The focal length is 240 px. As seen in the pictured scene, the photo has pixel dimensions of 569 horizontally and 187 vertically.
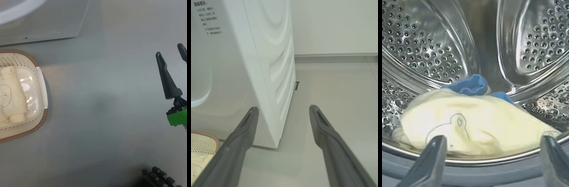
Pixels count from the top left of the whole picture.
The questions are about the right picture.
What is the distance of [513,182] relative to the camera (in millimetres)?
213

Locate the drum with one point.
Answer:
(399,33)

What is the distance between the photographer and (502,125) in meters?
0.253

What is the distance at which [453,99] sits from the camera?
257 mm

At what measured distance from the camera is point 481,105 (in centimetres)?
25.7

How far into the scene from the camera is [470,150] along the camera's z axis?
24.7 centimetres

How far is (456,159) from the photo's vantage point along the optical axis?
0.242 m

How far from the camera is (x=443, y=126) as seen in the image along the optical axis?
0.804ft
